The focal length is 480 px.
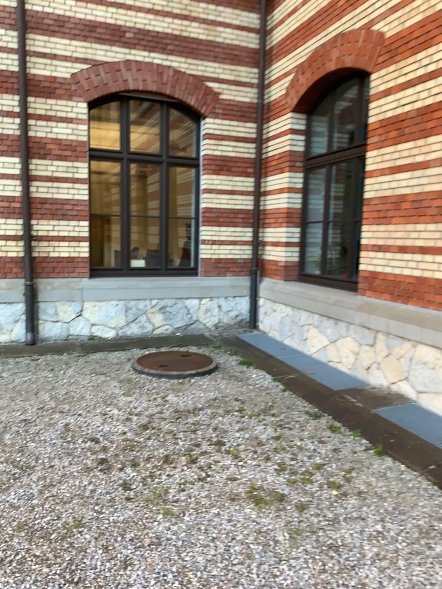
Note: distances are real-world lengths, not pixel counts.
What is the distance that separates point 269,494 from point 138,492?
78 cm

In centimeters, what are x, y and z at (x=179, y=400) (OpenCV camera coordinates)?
(-37, 102, 441)

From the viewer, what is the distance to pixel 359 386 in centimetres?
475

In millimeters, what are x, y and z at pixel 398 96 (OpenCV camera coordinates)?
(1707, -1834, 4637)

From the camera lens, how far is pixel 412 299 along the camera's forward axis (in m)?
4.59

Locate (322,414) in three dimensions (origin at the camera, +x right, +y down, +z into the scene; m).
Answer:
(0.88, 1.09, 4.19)

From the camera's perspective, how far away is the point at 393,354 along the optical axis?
481 centimetres

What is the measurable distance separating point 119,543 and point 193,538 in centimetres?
37

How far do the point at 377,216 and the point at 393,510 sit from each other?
9.97ft

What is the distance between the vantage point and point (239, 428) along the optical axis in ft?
12.6

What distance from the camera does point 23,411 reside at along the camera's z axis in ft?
13.3

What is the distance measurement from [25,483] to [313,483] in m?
1.77

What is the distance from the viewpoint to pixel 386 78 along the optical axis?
4742mm

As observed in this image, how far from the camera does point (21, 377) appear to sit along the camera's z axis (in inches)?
195

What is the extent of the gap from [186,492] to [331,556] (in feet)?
2.99

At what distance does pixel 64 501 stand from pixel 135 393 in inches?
71.6

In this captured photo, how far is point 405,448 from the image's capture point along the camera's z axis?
3514mm

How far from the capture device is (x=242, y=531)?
2.53 m
